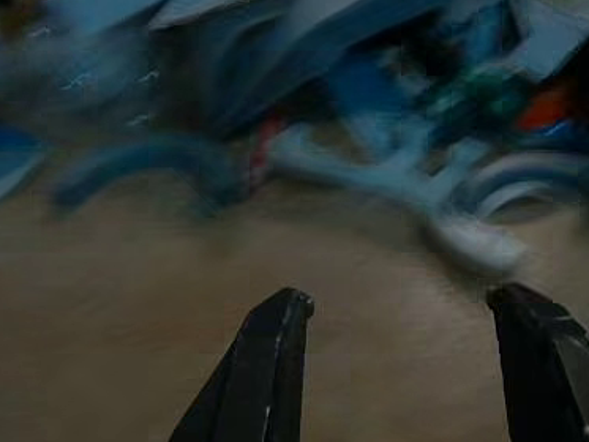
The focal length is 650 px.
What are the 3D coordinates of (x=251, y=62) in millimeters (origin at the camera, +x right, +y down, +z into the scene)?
(-15, -56, 231)

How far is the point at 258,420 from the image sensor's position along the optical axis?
75 millimetres

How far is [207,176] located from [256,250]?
4.0 cm

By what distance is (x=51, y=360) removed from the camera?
0.183 meters

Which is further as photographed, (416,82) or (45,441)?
(416,82)

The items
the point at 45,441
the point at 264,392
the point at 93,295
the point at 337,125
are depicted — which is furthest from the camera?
the point at 337,125

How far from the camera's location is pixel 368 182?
0.218m

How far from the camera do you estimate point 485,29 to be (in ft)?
0.802

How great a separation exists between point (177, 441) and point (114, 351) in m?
0.111

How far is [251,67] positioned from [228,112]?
20mm

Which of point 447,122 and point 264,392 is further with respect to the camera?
point 447,122

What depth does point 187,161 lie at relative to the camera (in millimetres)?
237

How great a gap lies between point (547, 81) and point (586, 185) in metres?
0.042

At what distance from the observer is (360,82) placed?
25.3cm

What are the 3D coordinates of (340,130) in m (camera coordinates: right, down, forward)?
(0.018, -0.034, 0.245)

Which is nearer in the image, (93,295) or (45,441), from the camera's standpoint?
(45,441)

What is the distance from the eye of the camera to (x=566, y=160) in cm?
21.8

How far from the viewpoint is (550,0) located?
0.233 m

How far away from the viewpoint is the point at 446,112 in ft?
0.767

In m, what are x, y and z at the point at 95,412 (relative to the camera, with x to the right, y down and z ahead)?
(-0.050, 0.048, 0.169)

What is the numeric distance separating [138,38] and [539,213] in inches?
6.32

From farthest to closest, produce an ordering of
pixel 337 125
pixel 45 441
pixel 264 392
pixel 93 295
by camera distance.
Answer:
pixel 337 125, pixel 93 295, pixel 45 441, pixel 264 392

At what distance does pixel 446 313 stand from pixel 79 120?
161 mm
